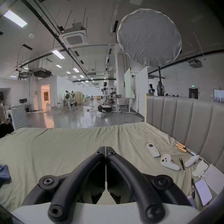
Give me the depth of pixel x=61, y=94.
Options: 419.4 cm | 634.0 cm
634.0 cm
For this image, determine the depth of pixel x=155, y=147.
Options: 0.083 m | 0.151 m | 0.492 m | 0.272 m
0.492 m
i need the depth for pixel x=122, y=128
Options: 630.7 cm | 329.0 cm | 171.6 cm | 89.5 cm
89.5 cm
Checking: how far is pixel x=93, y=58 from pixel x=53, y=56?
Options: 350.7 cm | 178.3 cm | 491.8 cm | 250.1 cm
350.7 cm
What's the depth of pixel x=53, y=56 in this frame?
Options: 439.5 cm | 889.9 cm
439.5 cm
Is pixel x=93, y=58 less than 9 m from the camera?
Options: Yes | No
Yes
